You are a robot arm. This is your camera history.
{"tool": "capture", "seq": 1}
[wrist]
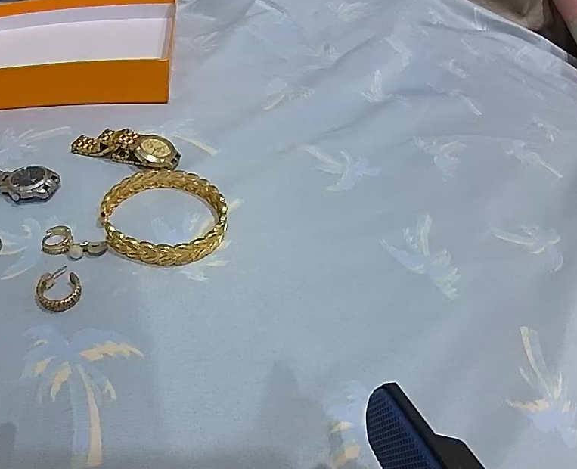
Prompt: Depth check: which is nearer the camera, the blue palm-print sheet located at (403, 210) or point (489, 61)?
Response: the blue palm-print sheet located at (403, 210)

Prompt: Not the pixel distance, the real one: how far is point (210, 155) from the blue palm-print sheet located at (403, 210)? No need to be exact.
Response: about 11 cm

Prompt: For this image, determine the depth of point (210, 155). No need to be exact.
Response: about 25 cm

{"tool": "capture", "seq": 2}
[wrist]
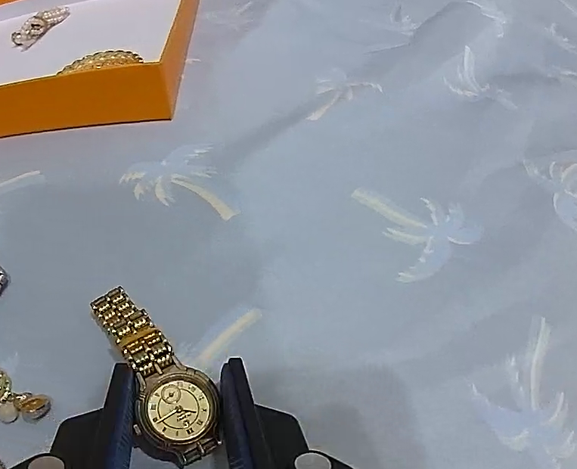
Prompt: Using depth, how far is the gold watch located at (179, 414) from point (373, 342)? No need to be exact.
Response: about 6 cm

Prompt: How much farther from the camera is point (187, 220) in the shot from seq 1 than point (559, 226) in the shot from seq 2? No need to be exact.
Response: 4 cm

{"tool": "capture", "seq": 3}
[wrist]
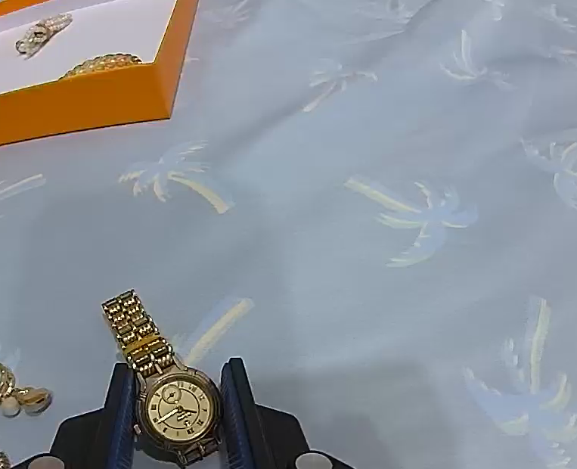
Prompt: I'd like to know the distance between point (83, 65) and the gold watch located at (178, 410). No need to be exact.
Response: about 23 cm

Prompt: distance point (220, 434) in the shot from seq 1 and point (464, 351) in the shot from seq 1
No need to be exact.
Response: about 10 cm

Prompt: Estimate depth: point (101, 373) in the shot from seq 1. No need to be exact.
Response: about 14 cm

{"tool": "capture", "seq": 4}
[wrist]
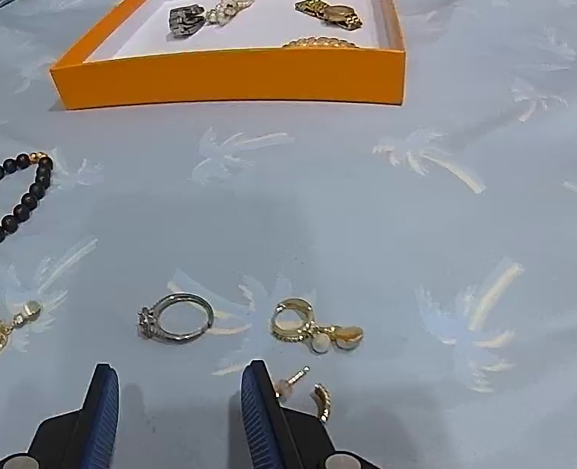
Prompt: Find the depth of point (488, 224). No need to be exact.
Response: about 18 cm

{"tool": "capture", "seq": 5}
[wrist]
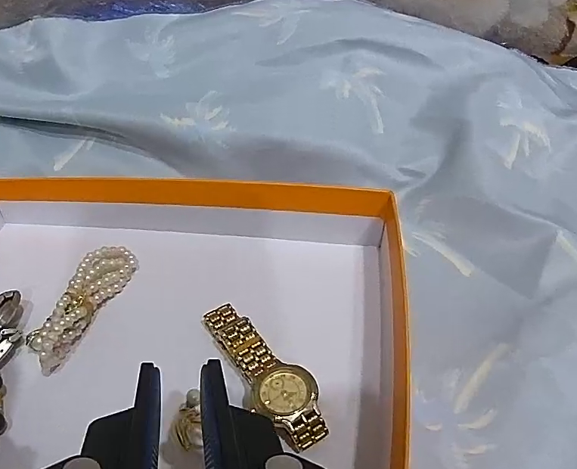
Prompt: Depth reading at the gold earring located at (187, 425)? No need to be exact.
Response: about 15 cm

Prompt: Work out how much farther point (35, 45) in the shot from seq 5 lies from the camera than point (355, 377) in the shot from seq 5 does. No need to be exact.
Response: about 11 cm

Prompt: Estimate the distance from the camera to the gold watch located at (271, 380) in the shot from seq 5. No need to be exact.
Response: about 15 cm

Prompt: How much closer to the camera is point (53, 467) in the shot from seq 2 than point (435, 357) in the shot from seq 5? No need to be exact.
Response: 10 cm

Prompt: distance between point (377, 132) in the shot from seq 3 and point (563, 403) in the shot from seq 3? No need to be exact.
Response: about 13 cm

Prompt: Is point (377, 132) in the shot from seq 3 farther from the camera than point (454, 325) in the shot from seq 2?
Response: yes

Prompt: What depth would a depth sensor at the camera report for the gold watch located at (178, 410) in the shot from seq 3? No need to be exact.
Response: about 11 cm

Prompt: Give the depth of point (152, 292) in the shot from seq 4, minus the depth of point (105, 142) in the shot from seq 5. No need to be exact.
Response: -10 cm

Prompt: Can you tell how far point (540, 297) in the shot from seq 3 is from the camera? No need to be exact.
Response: about 14 cm

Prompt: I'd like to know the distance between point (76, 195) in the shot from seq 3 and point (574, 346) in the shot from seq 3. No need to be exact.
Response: about 20 cm

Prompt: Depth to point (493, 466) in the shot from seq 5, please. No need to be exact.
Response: about 13 cm

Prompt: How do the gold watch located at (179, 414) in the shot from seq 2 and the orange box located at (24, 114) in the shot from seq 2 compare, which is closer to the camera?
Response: the gold watch

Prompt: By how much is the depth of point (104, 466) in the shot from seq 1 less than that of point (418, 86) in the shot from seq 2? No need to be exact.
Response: 11 cm

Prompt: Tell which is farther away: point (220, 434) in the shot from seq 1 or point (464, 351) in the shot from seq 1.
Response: point (464, 351) in the shot from seq 1

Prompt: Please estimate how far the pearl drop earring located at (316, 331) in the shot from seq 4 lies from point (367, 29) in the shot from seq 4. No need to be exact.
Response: about 25 cm

